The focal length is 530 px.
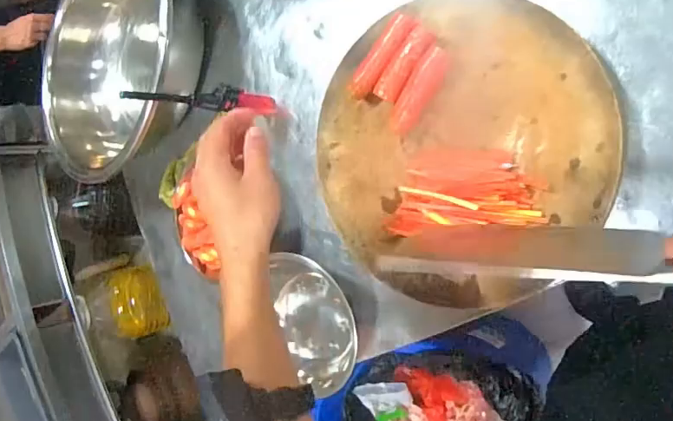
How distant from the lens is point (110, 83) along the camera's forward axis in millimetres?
859

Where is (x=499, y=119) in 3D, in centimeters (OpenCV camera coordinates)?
(16.1, -9.3, 51.1)

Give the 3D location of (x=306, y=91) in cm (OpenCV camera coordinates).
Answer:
(-4.2, -15.3, 68.1)

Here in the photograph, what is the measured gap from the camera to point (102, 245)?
5.608 feet

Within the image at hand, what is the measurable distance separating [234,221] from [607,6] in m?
0.428

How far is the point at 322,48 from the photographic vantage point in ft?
2.183

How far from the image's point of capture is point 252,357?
0.396m

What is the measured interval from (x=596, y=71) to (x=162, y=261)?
2.284 ft

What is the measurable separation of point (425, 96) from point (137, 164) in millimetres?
525

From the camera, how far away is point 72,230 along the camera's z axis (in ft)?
5.509

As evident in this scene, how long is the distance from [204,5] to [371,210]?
0.436 meters

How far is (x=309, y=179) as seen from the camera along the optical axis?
2.264 feet

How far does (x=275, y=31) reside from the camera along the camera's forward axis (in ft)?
2.310

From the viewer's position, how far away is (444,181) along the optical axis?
0.541 meters

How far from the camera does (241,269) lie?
1.333ft

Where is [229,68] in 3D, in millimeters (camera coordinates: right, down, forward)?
(-161, -204, 747)
